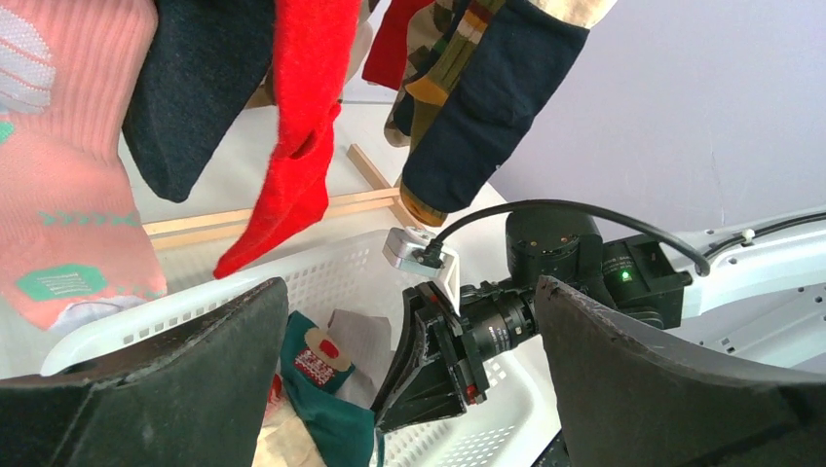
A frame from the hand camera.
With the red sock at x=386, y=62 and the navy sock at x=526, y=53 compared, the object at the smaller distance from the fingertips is the navy sock.
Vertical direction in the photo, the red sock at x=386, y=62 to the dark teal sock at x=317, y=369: down.
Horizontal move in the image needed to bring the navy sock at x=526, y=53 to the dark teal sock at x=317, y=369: left.
